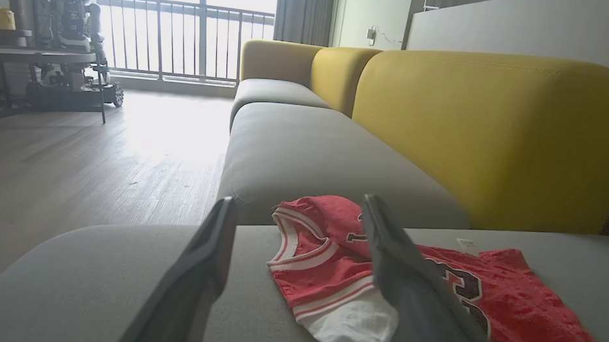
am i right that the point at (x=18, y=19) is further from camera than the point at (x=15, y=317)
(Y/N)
Y
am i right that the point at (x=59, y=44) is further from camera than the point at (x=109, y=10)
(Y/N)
N
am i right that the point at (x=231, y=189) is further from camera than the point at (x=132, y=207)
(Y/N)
N
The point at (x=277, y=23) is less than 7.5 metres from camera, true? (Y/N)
Y
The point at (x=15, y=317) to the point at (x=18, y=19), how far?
3.20 metres
